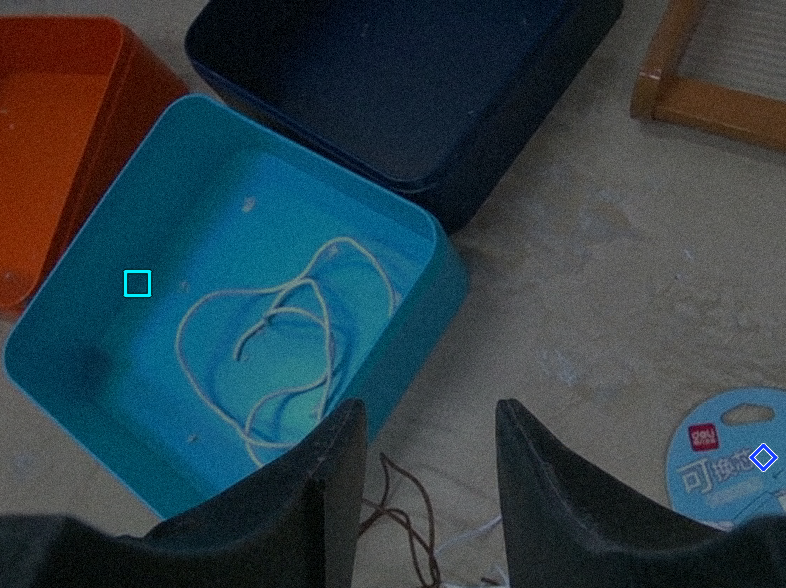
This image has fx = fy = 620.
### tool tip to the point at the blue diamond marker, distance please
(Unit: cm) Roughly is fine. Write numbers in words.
nineteen centimetres

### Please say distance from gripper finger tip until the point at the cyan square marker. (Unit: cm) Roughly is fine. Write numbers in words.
twenty-nine centimetres

